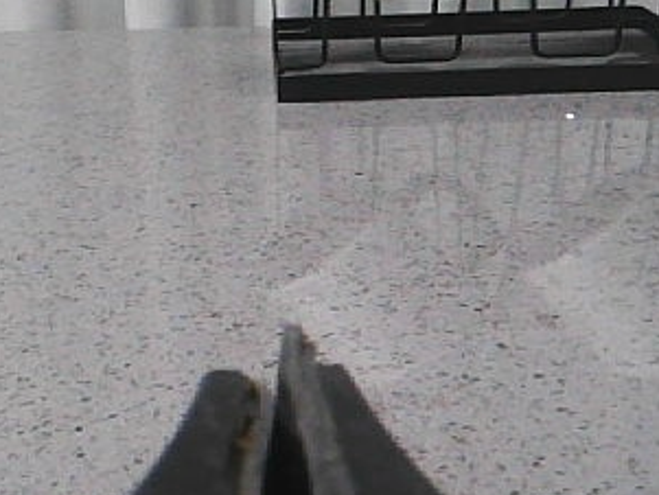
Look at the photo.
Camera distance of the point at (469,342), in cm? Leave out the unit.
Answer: 32.7
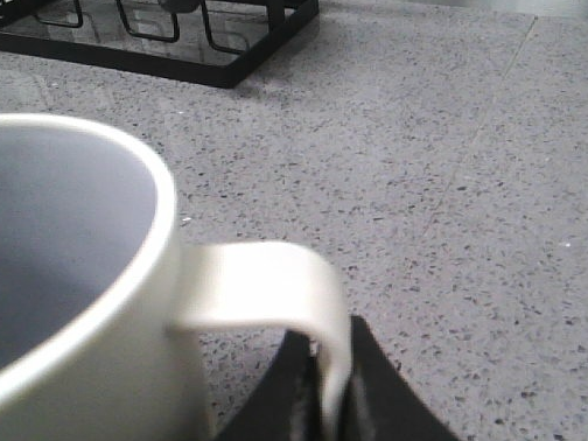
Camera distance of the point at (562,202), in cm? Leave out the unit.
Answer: 22.6
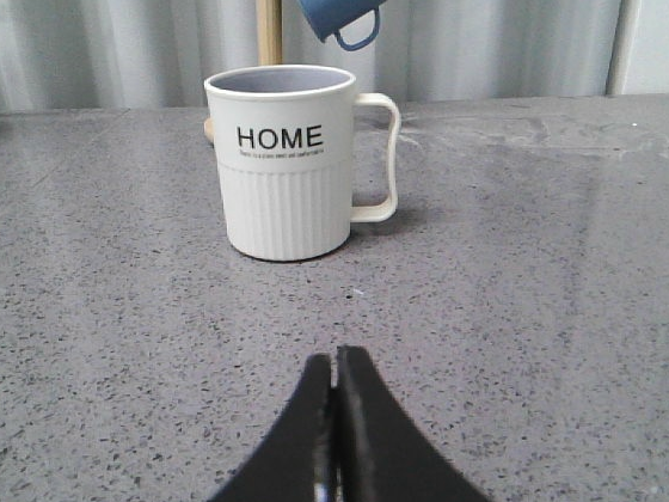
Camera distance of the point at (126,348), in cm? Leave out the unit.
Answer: 26.4
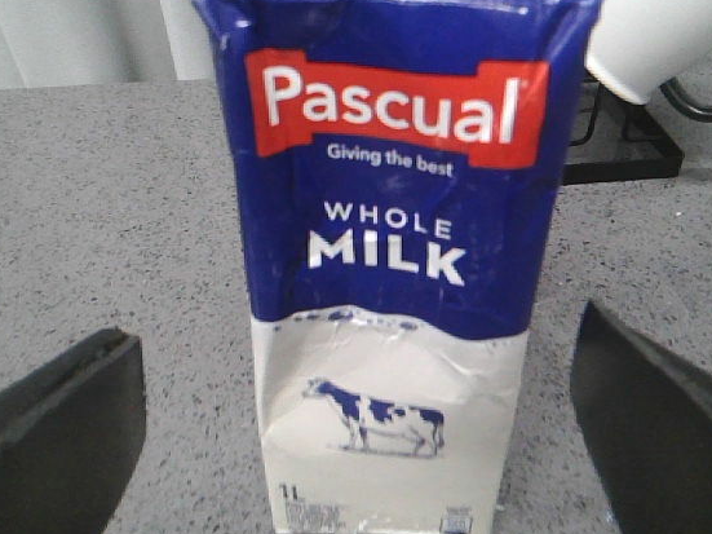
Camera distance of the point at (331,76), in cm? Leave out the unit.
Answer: 11.5
